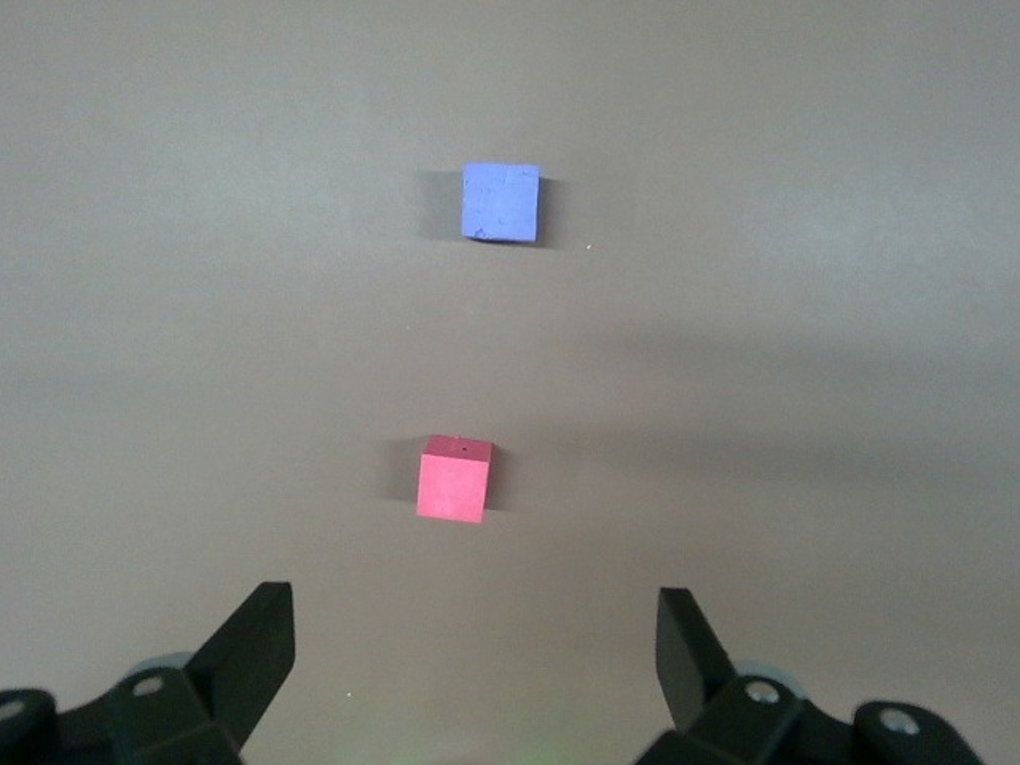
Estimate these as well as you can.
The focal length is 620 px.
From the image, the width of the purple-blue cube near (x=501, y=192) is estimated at 6 centimetres.
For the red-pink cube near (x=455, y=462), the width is 6 centimetres.
